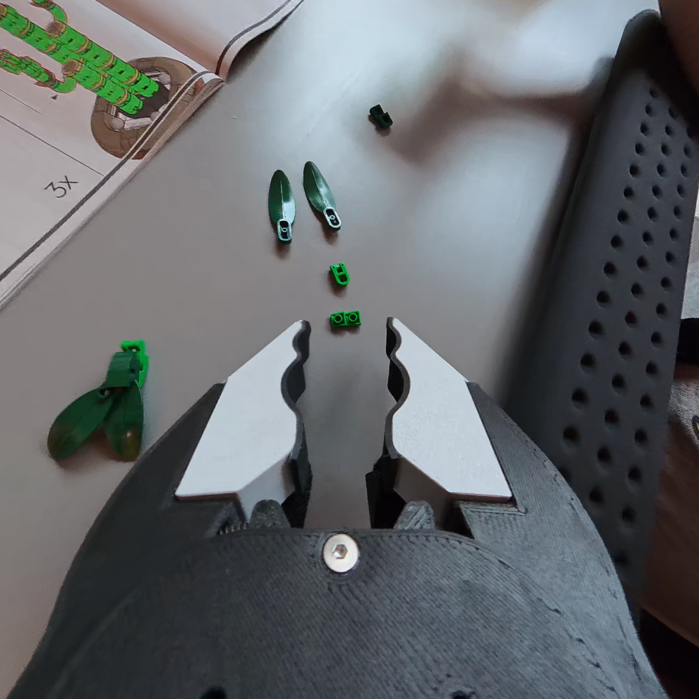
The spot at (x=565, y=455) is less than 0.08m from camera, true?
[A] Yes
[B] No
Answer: B
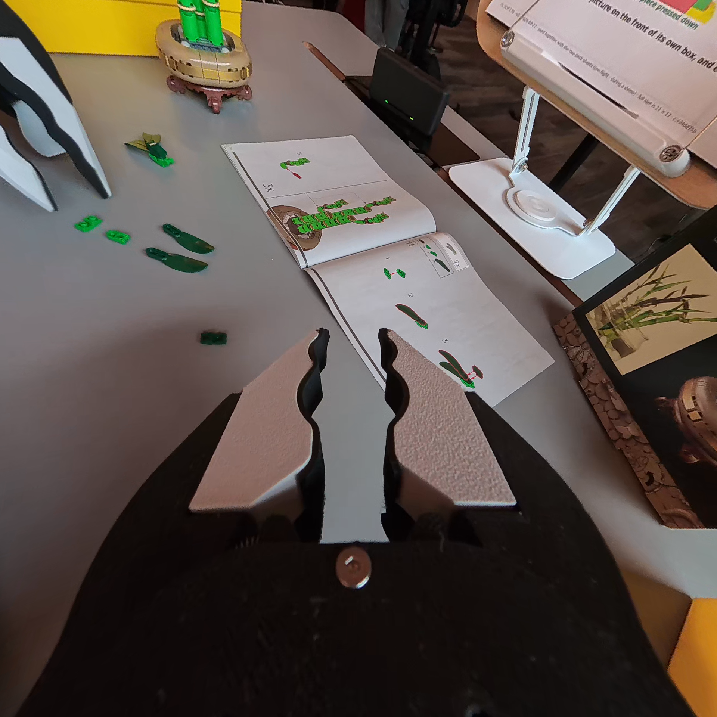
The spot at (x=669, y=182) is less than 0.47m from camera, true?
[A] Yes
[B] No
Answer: A
